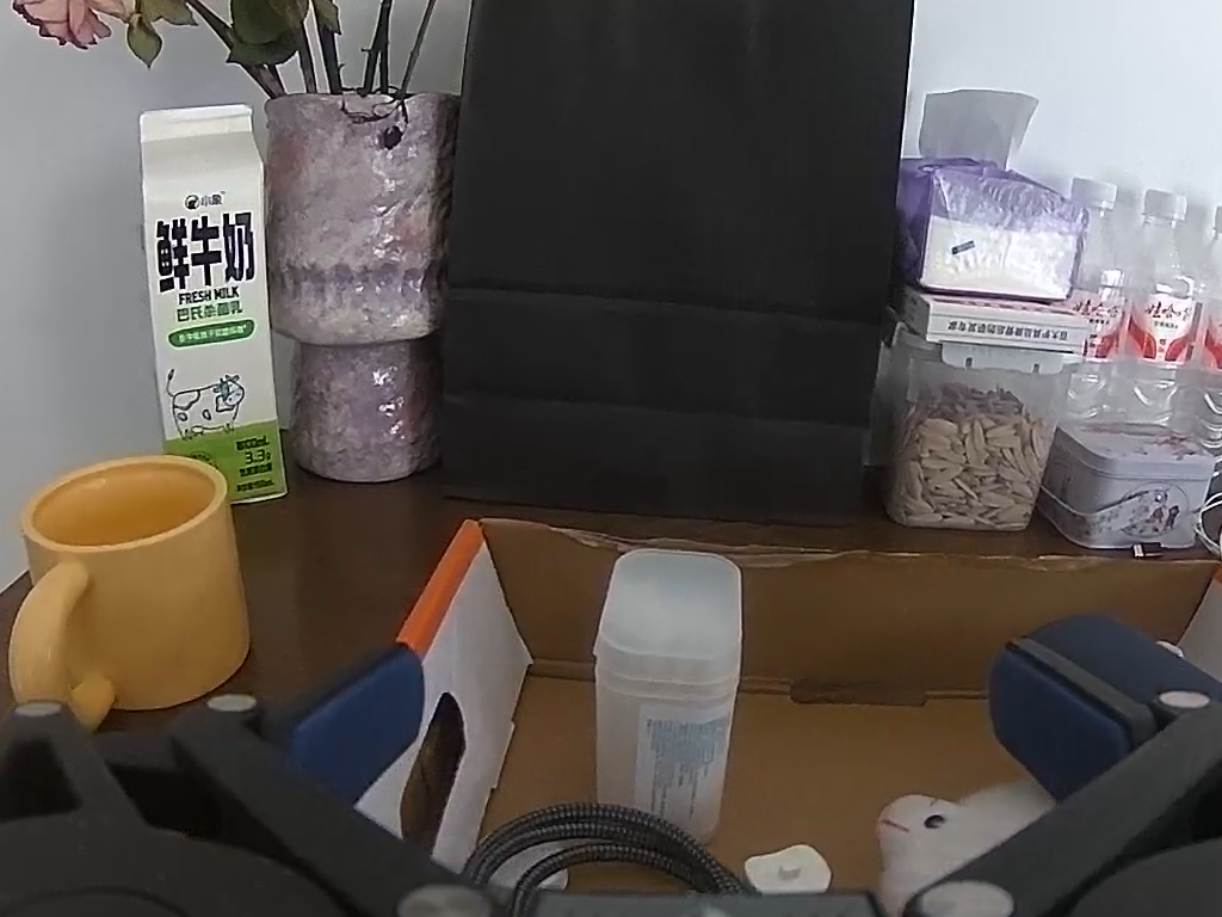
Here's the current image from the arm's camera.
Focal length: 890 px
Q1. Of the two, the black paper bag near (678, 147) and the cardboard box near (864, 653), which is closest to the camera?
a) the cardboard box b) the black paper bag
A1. a

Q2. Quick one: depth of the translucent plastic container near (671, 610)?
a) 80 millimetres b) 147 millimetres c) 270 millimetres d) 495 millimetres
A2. c

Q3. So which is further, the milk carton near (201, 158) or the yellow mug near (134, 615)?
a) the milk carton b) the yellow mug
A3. a

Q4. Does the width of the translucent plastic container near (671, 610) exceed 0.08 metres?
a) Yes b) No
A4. b

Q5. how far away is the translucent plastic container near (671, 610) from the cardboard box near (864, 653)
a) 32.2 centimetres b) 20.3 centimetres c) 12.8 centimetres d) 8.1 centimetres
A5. c

